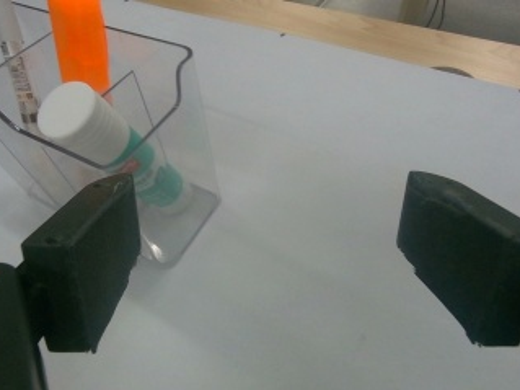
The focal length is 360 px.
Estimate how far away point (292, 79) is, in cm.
29.6
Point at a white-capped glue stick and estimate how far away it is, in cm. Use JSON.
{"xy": [113, 137], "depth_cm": 14.4}
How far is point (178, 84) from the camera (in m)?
0.144
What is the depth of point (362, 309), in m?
0.178
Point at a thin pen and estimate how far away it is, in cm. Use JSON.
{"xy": [10, 56], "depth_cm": 19.1}
